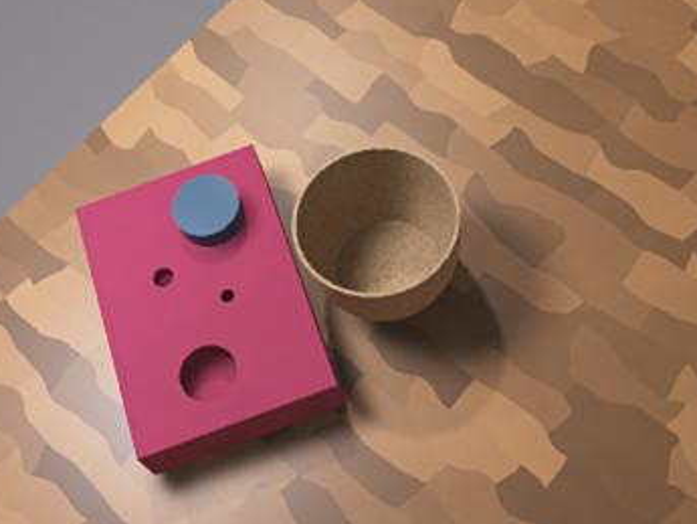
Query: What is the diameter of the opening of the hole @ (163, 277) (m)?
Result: 0.013
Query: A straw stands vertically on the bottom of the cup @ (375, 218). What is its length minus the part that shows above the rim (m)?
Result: 0.070
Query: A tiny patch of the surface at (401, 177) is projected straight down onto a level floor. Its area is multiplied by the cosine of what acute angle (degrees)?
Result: 83
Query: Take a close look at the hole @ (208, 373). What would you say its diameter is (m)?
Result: 0.036
